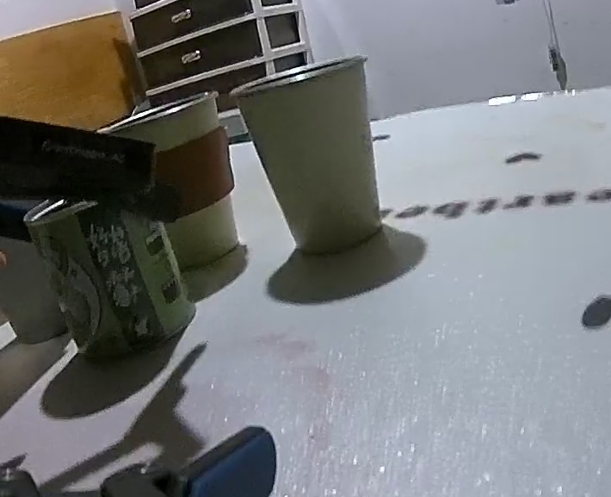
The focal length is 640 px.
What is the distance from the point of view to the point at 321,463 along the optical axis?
195 mm

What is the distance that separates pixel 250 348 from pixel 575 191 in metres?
0.207

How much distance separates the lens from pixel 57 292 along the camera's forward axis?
1.025 ft

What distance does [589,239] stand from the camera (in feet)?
0.931

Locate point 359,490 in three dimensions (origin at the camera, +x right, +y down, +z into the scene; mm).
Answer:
(14, 70, 178)

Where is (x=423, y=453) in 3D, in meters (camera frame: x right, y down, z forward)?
(0.034, 0.062, 0.184)

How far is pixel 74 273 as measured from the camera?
0.299 m

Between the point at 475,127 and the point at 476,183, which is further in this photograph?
the point at 475,127

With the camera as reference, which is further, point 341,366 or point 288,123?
point 288,123

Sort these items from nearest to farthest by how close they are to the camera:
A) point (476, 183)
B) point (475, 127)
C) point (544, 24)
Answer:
1. point (476, 183)
2. point (475, 127)
3. point (544, 24)

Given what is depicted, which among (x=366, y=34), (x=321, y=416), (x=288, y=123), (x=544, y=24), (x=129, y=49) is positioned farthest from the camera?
(x=129, y=49)

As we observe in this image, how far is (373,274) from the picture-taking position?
321 millimetres

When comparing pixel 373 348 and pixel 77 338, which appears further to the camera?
pixel 77 338

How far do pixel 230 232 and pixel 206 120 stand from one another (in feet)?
0.251

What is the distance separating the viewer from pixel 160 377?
0.941 feet

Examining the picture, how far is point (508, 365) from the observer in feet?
0.692

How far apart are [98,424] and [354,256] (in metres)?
0.166

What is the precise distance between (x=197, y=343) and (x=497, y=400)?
0.525ft

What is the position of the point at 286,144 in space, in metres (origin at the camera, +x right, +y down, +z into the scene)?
(-0.011, -0.056, 0.347)

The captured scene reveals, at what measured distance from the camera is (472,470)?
17.0 cm

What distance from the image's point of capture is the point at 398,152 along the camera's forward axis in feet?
1.800

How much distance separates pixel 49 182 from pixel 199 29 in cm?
111.4

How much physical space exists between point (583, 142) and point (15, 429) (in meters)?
0.418
